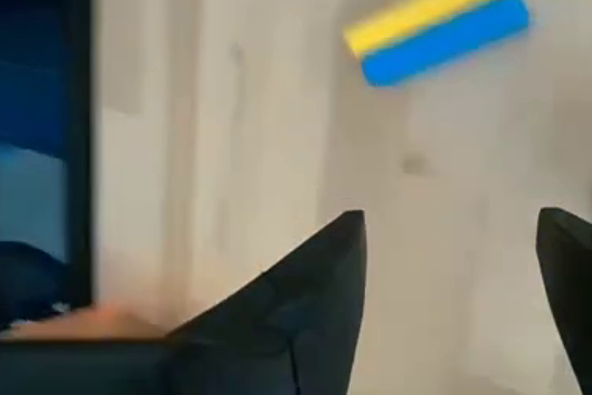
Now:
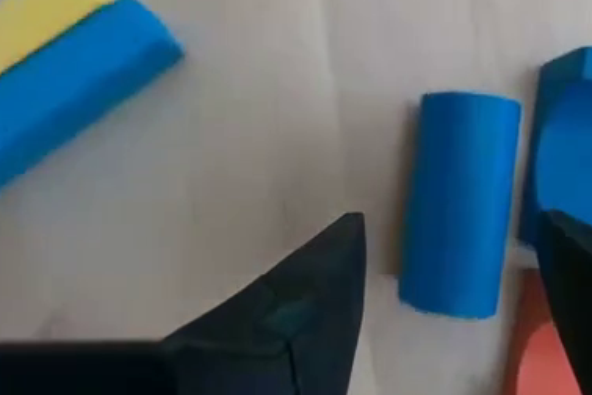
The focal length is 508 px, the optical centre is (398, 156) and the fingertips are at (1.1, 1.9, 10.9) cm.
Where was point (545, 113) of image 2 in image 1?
out of view
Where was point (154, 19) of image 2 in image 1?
[522, 7]
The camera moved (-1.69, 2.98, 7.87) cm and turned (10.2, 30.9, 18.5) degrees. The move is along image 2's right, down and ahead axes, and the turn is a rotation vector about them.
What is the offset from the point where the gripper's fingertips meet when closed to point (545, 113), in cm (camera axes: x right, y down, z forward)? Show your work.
Same point in image 1: out of view, so can't triangulate
Estimated depth ≈ 16.0 cm
Right of the camera = (x - centre x) × depth / focal length = (545 - 398) × 16.0 / 508 = 4.6 cm
Down from the camera = (y - centre y) × depth / focal length = (113 - 156) × 16.0 / 508 = -1.4 cm
Offset = (right, down, depth) - fingertips = (4.6, -1.4, 16.0) - (1.1, 1.9, 10.9) = (3.5, -3.3, 5.1) cm
Between the fingers? no
